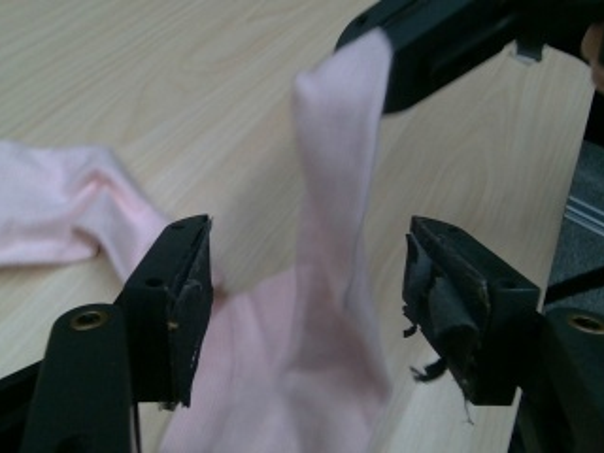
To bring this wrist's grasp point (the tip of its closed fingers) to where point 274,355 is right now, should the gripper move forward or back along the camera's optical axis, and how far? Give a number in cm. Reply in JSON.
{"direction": "forward", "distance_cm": 6.7}

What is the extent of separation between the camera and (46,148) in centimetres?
22.4

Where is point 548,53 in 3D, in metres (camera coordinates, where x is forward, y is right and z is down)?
(0.363, 0.210, -0.148)

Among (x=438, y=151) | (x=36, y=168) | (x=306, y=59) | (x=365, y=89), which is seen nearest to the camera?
(x=365, y=89)

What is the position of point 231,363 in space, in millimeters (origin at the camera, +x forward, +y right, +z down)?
(176, -31, 59)

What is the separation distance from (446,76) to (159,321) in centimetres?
9.8

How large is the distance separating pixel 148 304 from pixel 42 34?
304 millimetres

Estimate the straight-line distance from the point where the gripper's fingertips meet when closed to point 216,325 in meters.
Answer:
0.090

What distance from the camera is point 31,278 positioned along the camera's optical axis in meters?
0.181

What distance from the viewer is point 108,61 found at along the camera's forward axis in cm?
27.2

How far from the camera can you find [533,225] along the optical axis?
0.249 metres

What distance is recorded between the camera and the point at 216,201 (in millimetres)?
222

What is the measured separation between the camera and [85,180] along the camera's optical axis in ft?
0.648

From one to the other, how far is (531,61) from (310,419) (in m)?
0.325

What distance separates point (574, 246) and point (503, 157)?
99.9cm

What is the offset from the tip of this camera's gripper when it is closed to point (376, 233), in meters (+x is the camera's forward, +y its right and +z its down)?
(0.114, 0.039, -0.004)

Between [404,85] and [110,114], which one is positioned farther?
[110,114]

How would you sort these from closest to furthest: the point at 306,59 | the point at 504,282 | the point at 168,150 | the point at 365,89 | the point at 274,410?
the point at 504,282, the point at 365,89, the point at 274,410, the point at 168,150, the point at 306,59

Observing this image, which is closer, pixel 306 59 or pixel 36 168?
pixel 36 168

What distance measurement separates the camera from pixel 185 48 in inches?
11.50

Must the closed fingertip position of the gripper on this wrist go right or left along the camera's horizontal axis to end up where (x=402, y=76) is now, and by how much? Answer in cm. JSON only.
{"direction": "right", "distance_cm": 2.5}

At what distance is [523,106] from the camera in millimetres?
315

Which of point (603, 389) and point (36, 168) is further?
point (36, 168)

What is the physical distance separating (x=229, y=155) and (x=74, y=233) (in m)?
0.096

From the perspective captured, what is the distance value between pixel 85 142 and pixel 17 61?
93 mm

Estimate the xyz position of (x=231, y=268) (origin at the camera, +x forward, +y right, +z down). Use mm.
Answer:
(201, -35, 21)

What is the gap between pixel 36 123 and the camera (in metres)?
0.232
